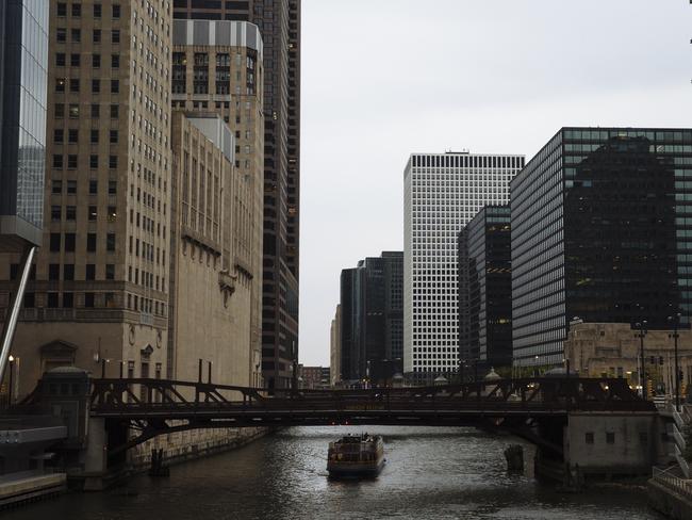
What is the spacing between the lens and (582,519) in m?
69.5

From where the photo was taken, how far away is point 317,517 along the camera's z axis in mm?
72688

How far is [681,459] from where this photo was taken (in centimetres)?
7481

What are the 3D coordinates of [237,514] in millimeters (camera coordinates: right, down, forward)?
(-7825, 18388, 72938)

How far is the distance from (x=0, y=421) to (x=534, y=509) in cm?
4158

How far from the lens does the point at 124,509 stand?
243 ft

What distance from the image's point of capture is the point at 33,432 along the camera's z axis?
77.3m

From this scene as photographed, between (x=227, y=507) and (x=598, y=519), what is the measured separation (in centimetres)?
2721

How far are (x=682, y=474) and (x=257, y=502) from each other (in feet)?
107

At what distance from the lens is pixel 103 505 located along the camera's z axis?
75.9m

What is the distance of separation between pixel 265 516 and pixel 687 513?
28.9m

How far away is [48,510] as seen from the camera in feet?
237

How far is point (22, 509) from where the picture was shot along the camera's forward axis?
72.1 metres

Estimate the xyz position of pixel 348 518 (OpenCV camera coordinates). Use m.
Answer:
(0.19, 18.31, 71.44)

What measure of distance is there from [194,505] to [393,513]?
15319 mm

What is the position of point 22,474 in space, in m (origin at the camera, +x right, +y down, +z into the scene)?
(-25.06, 16.64, 78.12)

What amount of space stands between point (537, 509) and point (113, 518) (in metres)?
30.8

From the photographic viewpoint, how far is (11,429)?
250 feet
